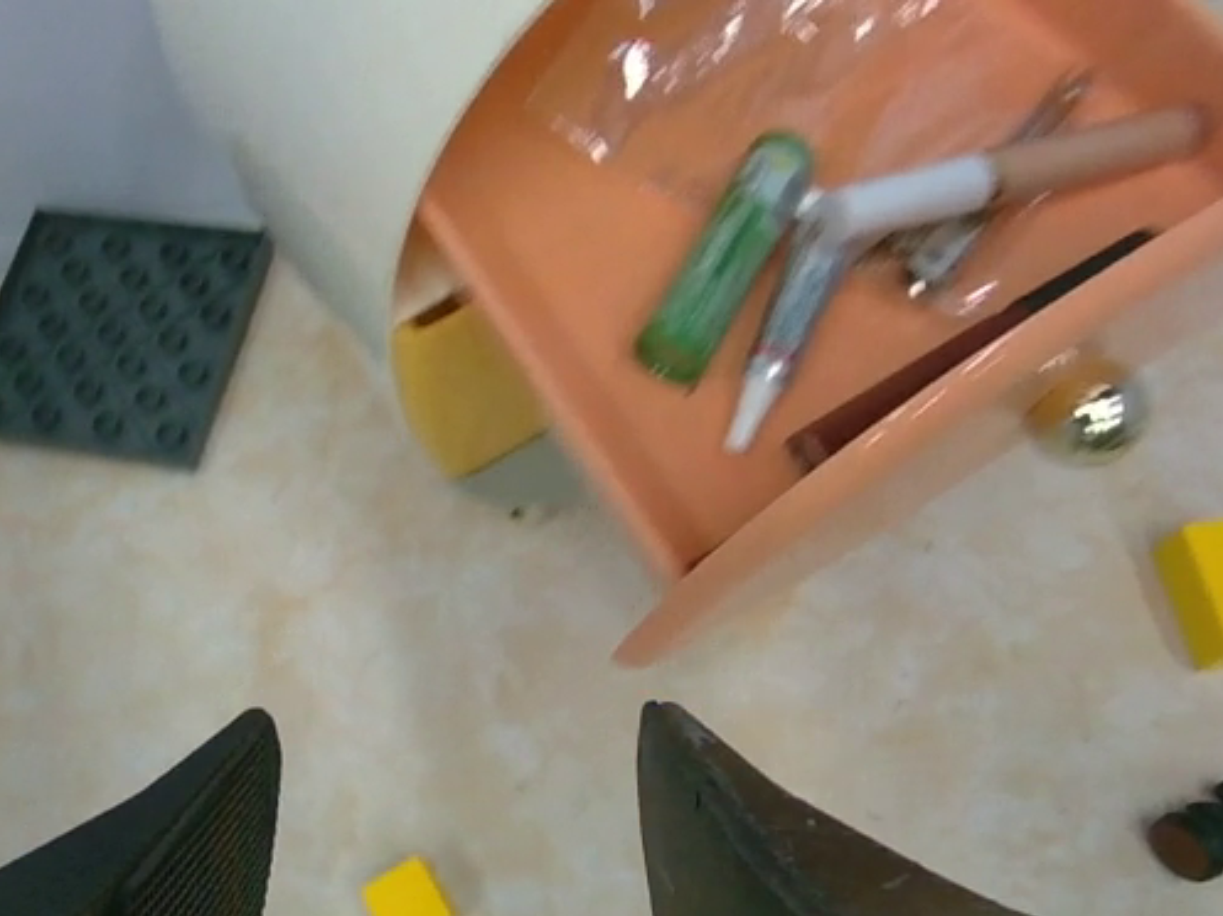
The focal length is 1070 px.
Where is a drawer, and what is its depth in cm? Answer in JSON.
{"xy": [559, 240], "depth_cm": 27.5}
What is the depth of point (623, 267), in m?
0.27
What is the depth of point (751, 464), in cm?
25.5
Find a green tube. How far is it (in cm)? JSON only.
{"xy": [756, 208], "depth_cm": 25.8}
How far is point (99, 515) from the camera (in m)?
0.48
